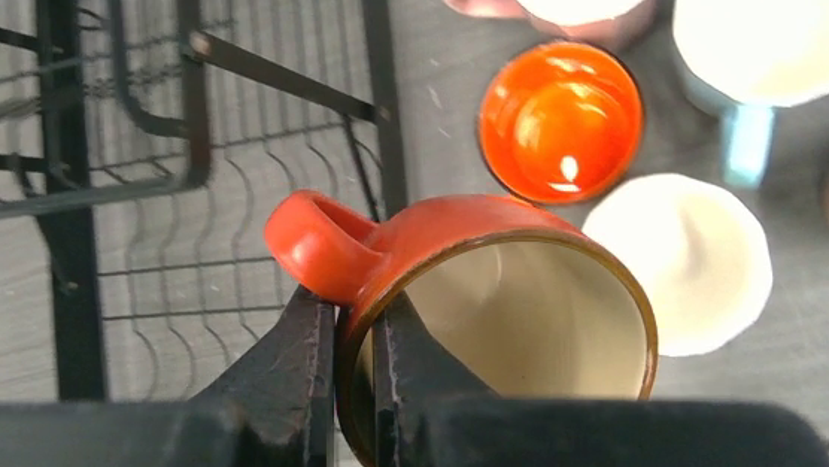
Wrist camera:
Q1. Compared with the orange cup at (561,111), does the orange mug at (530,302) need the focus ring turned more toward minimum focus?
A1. yes

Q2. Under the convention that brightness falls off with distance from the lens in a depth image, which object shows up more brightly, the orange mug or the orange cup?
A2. the orange mug

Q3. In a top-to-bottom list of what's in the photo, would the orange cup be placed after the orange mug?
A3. no

